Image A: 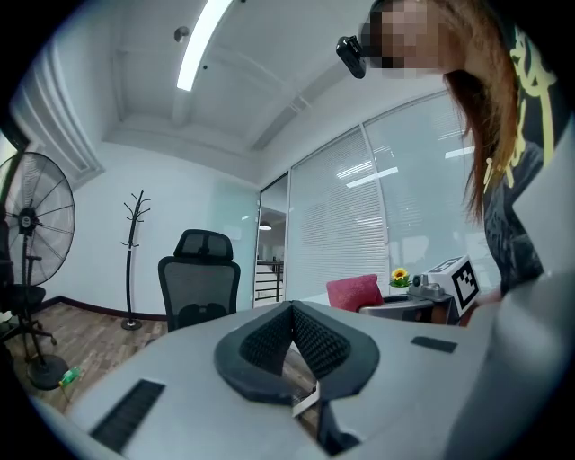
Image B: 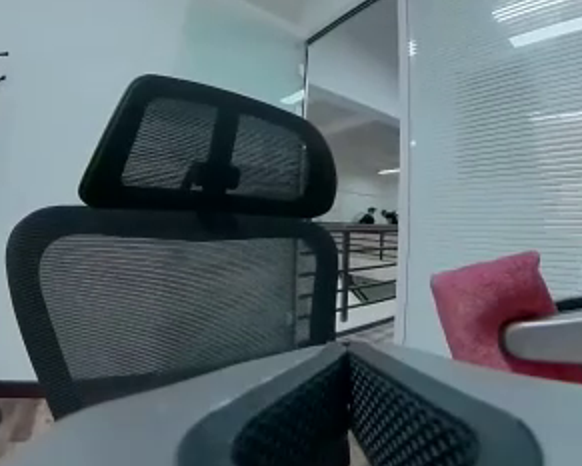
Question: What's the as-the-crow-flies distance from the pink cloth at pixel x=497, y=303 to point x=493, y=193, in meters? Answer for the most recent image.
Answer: Around 0.99m

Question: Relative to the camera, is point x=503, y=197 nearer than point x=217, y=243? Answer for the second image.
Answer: No

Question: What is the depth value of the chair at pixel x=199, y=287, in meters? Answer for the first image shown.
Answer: Around 0.73m

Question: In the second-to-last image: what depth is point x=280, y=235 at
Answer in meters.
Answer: Around 2.37m

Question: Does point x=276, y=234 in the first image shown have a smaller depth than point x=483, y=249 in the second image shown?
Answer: No

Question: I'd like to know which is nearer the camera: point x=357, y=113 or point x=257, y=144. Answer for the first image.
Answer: Point x=357, y=113

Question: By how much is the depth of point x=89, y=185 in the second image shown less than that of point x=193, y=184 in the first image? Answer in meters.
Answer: 1.50m

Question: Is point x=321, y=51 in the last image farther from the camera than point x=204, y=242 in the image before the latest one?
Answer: Yes

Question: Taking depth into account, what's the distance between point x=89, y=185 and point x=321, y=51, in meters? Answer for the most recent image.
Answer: Around 2.04m

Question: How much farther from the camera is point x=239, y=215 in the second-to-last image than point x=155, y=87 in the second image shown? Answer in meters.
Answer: 1.92m

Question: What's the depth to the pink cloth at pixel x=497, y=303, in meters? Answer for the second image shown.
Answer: Around 0.17m

